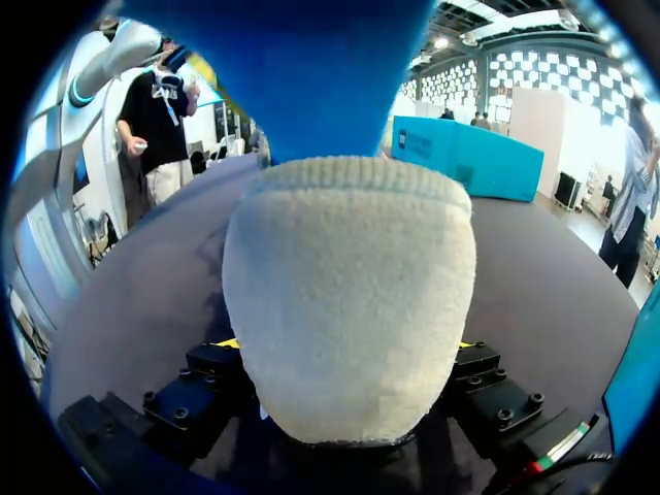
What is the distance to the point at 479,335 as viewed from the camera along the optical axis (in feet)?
0.436

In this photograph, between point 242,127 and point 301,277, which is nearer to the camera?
point 301,277

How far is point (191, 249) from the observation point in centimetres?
22.6

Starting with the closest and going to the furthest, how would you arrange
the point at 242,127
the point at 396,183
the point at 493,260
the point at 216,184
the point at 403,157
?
the point at 396,183 < the point at 493,260 < the point at 216,184 < the point at 403,157 < the point at 242,127

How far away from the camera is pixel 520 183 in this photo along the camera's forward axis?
1.167 feet

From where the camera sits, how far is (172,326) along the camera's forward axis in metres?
0.133

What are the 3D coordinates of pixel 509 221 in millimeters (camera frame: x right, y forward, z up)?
(286, 293, 56)

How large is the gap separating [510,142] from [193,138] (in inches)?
163.76

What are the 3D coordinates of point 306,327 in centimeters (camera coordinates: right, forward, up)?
(-0.9, 4.9, -1.8)

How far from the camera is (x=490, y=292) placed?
0.552 feet

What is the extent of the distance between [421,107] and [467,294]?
5966 mm

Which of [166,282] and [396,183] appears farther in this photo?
[166,282]

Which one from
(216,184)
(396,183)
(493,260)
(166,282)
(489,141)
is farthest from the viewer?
(216,184)

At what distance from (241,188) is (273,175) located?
1.383ft

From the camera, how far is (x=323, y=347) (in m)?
0.049

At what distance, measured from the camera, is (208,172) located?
22.73 inches

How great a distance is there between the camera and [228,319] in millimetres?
147

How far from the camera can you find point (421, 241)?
0.049m

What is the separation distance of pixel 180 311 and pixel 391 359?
185mm

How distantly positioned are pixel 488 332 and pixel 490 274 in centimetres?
7.7

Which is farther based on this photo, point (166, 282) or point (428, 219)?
point (166, 282)

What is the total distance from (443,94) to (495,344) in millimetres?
7251

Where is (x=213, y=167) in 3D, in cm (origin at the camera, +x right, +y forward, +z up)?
(-46.8, 63.5, 30.9)
